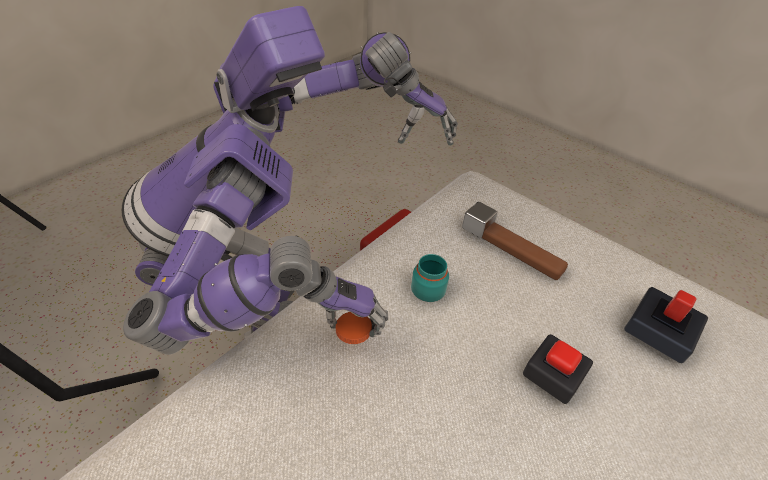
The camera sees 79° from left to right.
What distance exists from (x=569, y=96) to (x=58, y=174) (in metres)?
3.102

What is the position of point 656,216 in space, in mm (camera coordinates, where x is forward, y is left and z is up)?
(2615, -1523, 131)

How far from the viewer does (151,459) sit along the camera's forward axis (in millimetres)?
813

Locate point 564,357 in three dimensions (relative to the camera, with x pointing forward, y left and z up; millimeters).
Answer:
(898, -346, -226)

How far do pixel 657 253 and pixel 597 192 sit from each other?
51.0 cm

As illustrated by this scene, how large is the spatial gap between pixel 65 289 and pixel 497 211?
1.881 m

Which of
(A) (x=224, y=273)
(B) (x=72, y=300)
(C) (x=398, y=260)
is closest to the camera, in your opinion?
(A) (x=224, y=273)

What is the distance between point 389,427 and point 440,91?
3.070 metres

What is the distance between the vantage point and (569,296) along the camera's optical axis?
3.690 ft

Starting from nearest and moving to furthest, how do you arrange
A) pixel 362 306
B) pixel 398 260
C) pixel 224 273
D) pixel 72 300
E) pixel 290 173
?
pixel 224 273 → pixel 362 306 → pixel 290 173 → pixel 398 260 → pixel 72 300

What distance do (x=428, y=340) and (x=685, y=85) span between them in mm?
2470

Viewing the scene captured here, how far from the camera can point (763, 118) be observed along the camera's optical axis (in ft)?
7.986

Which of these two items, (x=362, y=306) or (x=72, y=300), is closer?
(x=362, y=306)

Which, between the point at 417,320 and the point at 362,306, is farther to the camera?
the point at 417,320

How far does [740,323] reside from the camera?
3.588 feet

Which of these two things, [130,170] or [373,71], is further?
[130,170]

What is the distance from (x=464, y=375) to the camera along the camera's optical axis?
3.150ft

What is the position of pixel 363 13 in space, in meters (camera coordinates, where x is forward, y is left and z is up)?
(3.771, 0.165, 1.825)

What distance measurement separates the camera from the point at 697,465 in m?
0.855

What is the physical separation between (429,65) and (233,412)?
3.319 metres

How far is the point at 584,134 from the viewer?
311.7 centimetres

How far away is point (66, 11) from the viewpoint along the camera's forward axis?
2249 millimetres

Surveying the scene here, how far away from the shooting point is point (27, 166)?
2.454 meters
